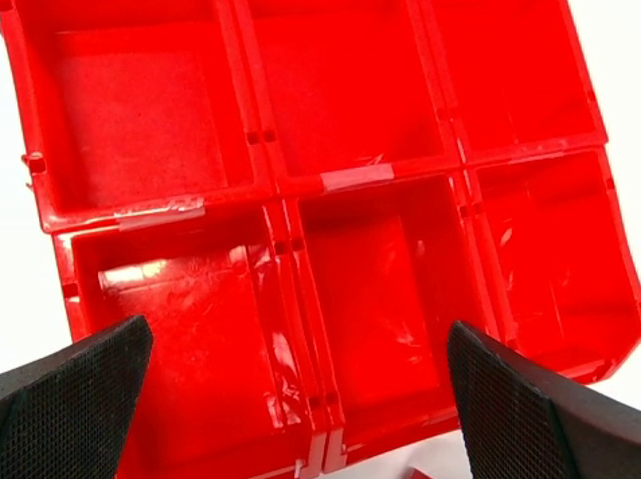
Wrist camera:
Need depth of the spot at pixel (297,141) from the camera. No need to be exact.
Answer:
Around 0.39 m
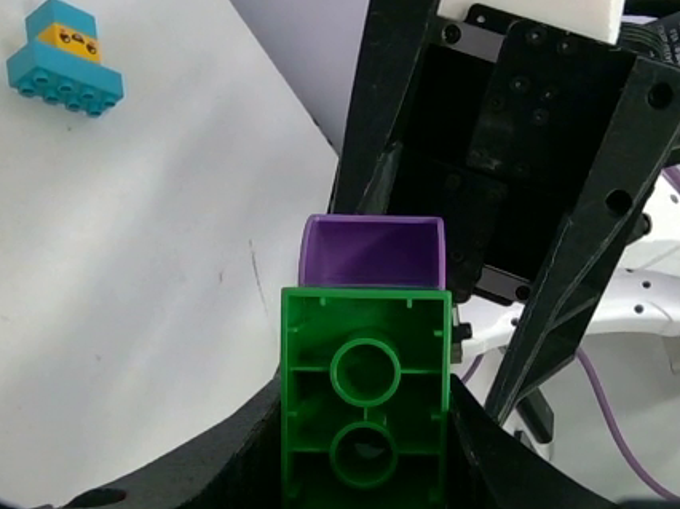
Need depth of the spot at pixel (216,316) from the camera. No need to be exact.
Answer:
Around 0.52 m
